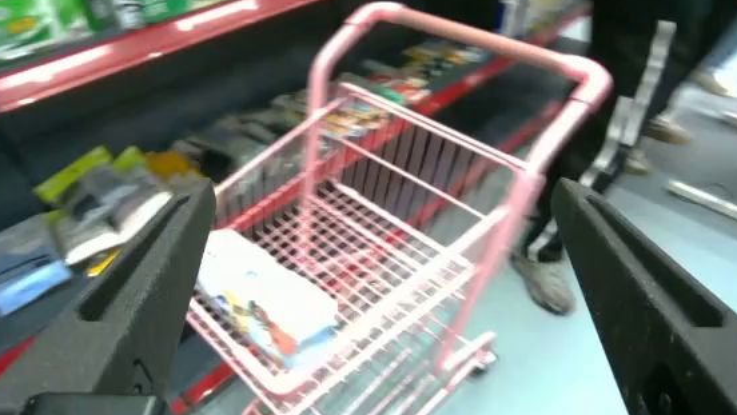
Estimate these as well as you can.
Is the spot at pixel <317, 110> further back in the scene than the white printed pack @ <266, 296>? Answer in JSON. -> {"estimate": true}
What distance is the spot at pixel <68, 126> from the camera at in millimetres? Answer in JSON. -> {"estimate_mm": 846}
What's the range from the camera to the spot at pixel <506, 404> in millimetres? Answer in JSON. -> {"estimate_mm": 1195}
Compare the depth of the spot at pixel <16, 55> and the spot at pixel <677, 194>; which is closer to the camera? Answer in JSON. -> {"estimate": "spot at pixel <16, 55>"}
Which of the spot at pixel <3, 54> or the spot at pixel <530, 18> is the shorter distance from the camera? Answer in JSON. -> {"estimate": "spot at pixel <3, 54>"}
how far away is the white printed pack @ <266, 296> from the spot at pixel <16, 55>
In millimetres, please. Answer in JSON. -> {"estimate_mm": 430}
